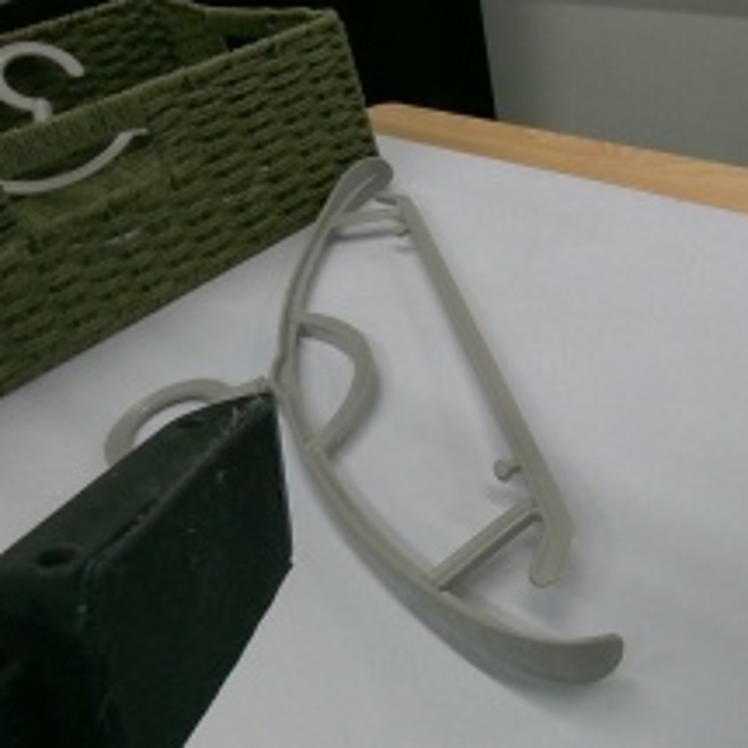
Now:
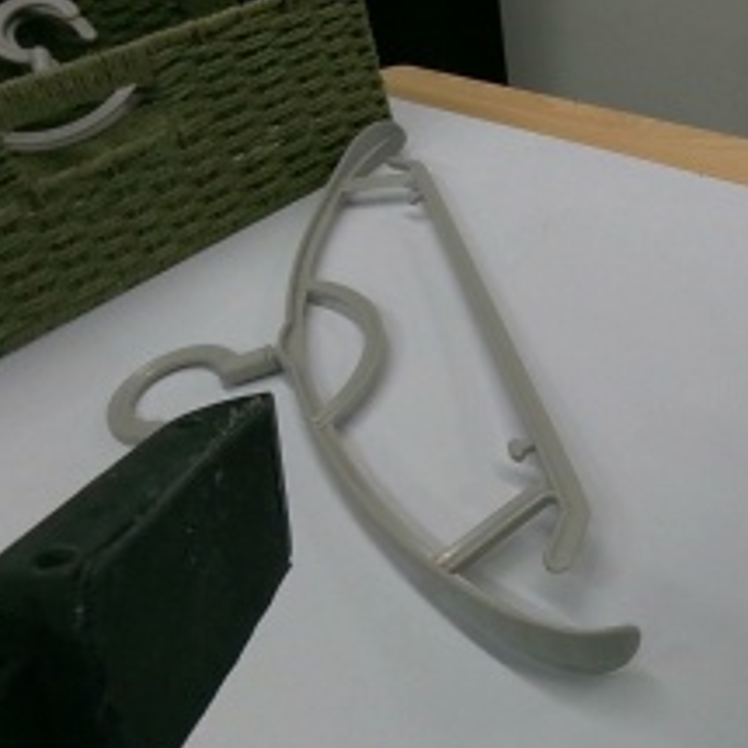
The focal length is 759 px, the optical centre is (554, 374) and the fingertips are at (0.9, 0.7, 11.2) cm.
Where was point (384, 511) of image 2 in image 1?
[374, 533]
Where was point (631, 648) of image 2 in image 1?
[615, 657]
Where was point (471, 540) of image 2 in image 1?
[459, 559]
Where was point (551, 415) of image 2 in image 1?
[536, 436]
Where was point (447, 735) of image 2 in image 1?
out of view
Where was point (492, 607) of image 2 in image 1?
[479, 621]
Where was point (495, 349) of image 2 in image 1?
[481, 374]
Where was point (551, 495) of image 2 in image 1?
[536, 513]
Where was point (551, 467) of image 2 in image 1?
[536, 486]
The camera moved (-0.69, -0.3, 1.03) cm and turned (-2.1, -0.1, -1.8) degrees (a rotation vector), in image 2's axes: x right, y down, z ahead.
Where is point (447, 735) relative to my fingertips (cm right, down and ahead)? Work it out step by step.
In image 1: out of view, so can't triangulate
Depth: about 22.7 cm
Right of the camera = (x - centre x) * depth / focal length = (447 - 554) * 22.7 / 759 = -3.2 cm
Down from the camera = (y - centre y) * depth / focal length = (735 - 374) * 22.7 / 759 = 10.8 cm
Offset = (right, down, depth) - fingertips = (-3.2, 10.8, 22.7) - (0.9, 0.7, 11.2) = (-4.1, 10.1, 11.5) cm
If I closed now, would that point be between the fingertips? no
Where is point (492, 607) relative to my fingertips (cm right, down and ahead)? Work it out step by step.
In image 1: (479, 621)
Lens distortion: small
Corrected for the turn = (479, 621) rotated by (2.1, 0.1, 1.8) degrees = (474, 588)
Shift in y = 588 - 607 = -19 px
Pixels from centre = 588 - 374 = 214 px
Depth = (focal length * move down - pixels from centre * move ahead) / shift = (759 * (-0.3) - 214 * 1.03) / (-19) = (-227.7 - 220.42) / (-19) = -448.12 / (-19) = 23.6 cm
Right of the camera = (x - centre x) * depth / focal length = (492 - 554) * 23.6 / 759 = -1.9 cm
Down from the camera = (y - centre y) * depth / focal length = (607 - 374) * 23.6 / 759 = 7.2 cm
Offset = (right, down, depth) - fingertips = (-1.9, 7.2, 23.6) - (0.9, 0.7, 11.2) = (-2.8, 6.5, 12.4) cm
If I closed now, would that point be between the fingertips? no
